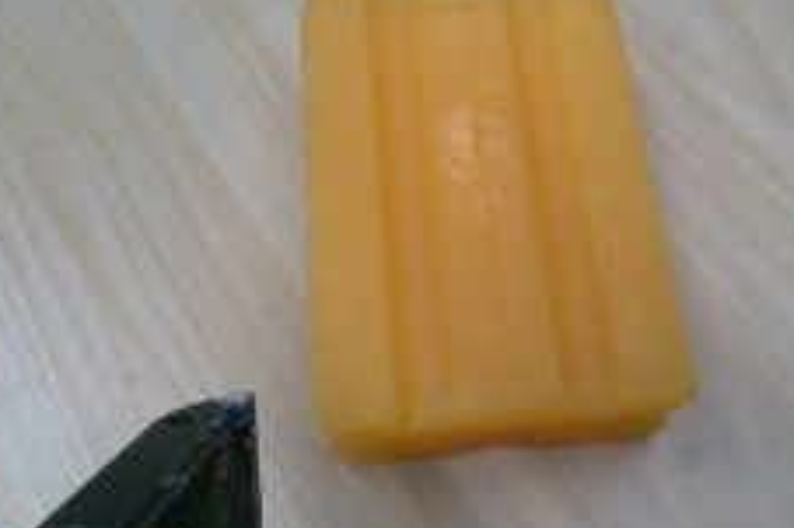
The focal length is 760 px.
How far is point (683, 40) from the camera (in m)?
0.20
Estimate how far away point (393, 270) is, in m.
0.15
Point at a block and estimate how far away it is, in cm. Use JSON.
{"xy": [484, 208], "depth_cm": 15.3}
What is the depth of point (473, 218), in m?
0.15
